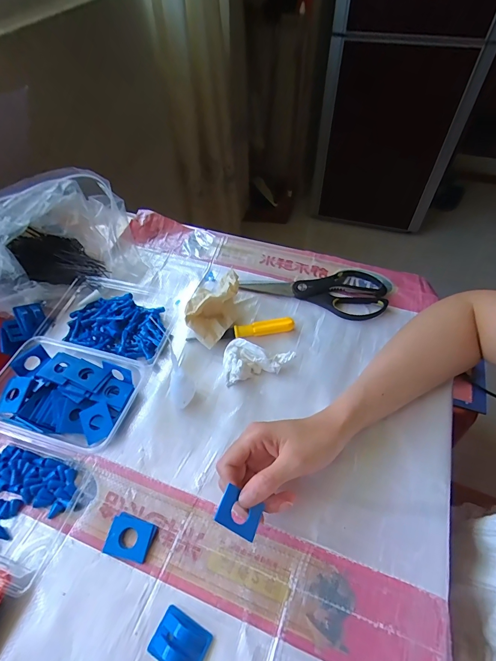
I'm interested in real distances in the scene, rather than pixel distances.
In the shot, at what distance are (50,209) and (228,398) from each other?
41.0 cm

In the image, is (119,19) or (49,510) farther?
(119,19)

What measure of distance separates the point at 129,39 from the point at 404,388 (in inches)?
48.29

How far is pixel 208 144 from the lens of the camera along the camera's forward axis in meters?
1.338

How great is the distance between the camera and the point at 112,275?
0.508 m

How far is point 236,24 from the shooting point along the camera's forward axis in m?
1.246

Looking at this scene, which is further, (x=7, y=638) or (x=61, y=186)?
(x=61, y=186)

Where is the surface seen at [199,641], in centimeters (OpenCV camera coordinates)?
(-4.0, 25.6, 27.9)

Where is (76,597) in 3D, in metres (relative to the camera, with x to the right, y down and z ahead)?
(-0.153, 0.239, 0.302)

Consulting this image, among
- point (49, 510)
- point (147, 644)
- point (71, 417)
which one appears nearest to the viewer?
point (147, 644)

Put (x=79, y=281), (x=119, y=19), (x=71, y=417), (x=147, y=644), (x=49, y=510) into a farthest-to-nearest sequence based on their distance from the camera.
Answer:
(x=119, y=19) > (x=79, y=281) > (x=71, y=417) > (x=49, y=510) > (x=147, y=644)

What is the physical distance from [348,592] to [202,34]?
1392mm

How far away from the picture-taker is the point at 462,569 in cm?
35.8

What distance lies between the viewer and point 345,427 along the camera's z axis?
1.078 ft

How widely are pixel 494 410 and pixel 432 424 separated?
1001 millimetres

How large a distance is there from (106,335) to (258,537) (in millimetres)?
310

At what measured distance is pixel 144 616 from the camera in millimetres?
294

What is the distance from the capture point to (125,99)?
110.5 centimetres

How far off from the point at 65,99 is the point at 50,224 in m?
0.819

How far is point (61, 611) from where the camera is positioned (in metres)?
0.297

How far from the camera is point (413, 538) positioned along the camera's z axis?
0.323 m

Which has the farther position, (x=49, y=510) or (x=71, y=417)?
(x=71, y=417)

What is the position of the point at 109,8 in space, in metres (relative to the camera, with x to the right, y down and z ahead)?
(-0.382, -0.890, 0.937)
